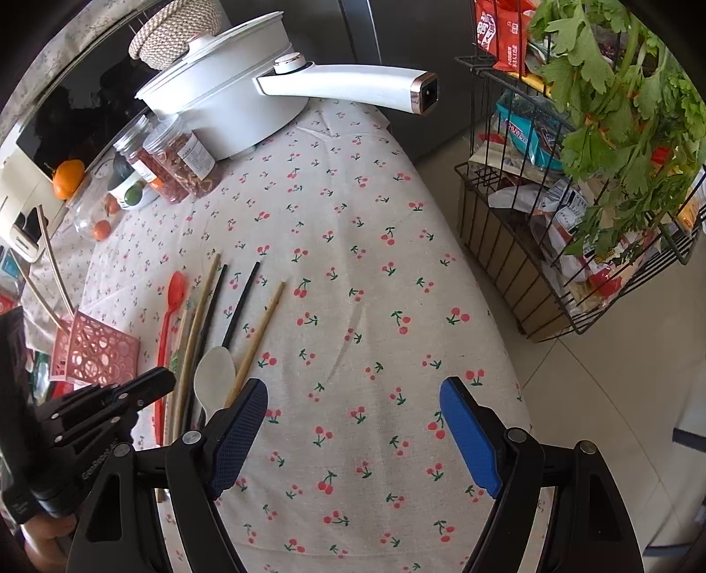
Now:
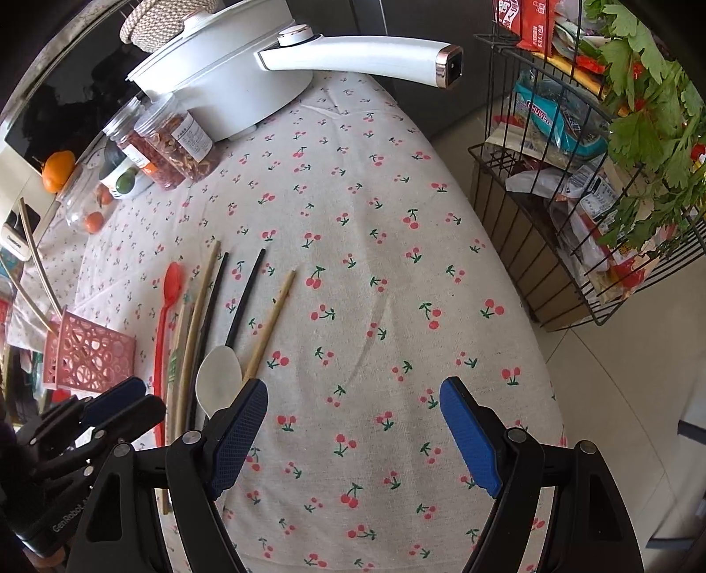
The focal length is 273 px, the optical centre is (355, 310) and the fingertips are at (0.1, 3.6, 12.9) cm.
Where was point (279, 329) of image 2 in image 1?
[269, 333]
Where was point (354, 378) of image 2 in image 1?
[332, 376]
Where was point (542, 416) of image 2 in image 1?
[507, 415]
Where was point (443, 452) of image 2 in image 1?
[411, 445]
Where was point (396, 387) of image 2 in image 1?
[368, 385]
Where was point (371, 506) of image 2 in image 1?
[345, 493]
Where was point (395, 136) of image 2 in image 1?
[380, 159]
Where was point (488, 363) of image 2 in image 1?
[452, 365]
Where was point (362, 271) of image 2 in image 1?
[342, 283]
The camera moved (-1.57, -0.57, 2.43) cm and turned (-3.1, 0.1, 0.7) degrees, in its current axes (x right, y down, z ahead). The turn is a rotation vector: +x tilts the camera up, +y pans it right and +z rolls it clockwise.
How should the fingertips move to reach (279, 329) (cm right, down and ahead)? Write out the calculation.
In image 1: (269, 333)
Lens distortion: too large to triangulate
Estimated depth ≈ 19.3 cm
Right of the camera = (x − centre x) × depth / focal length = (279 − 355) × 19.3 / 273 = -5.4 cm
Down from the camera = (y − centre y) × depth / focal length = (329 − 310) × 19.3 / 273 = 1.3 cm
Offset = (right, down, depth) − fingertips = (-5.4, 1.3, 19.3) − (0.1, 3.6, 12.9) = (-5.5, -2.3, 6.4) cm
Between the fingers? no
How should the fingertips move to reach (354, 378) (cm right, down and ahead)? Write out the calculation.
In image 1: (332, 376)
Lens distortion: small
With the camera's turn undone = (332, 376) rotated by (3.1, -0.1, -0.7) degrees = (332, 361)
Shift in x = 332 − 354 = -22 px
Pixels from centre = 332 − 355 = -23 px
Depth = (focal length × move right − pixels from centre × move ahead) / shift = (273 × (-1.57) − (-23) × 2.43) / (-22) = (-428.61 − (-55.89)) / (-22) = -372.72 / (-22) = 16.9 cm
Right of the camera = (x − centre x) × depth / focal length = (354 − 355) × 16.9 / 273 = -0.1 cm
Down from the camera = (y − centre y) × depth / focal length = (378 − 310) × 16.9 / 273 = 4.2 cm
Offset = (right, down, depth) − fingertips = (-0.1, 4.2, 16.9) − (0.1, 3.6, 12.9) = (-0.2, 0.6, 4.0) cm
Between the fingers? no
